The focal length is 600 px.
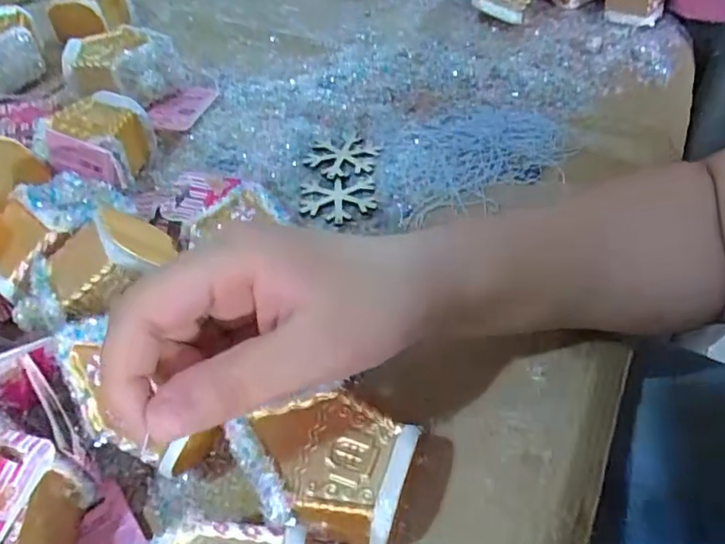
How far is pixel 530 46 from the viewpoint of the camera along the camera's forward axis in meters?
0.536

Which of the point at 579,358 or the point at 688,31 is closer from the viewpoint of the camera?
the point at 579,358

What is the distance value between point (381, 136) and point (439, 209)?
0.082m

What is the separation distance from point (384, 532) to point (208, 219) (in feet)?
0.646

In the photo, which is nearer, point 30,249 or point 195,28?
point 30,249

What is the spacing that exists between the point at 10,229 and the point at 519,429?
0.292 m

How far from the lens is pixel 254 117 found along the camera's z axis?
19.11 inches

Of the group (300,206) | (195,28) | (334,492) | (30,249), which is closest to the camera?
(334,492)

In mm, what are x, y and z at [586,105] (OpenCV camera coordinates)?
(183, -136, 487)

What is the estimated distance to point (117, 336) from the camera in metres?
0.187

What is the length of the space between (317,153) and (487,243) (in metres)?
0.212

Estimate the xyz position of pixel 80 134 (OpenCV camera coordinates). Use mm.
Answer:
(-193, -94, 409)

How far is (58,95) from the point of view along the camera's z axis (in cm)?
49.8

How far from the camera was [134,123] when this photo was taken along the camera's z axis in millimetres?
422

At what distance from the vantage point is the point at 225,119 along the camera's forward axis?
1.591 ft

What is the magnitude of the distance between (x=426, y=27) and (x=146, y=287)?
473 mm

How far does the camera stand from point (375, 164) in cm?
43.1

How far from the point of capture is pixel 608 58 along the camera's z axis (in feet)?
1.736

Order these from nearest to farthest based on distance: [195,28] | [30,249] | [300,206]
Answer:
[30,249] → [300,206] → [195,28]

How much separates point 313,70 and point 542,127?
0.667 feet

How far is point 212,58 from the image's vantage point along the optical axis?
0.541 meters

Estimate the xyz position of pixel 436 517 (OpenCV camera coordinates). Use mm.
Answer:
(34, 114, 277)

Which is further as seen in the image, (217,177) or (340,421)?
(217,177)
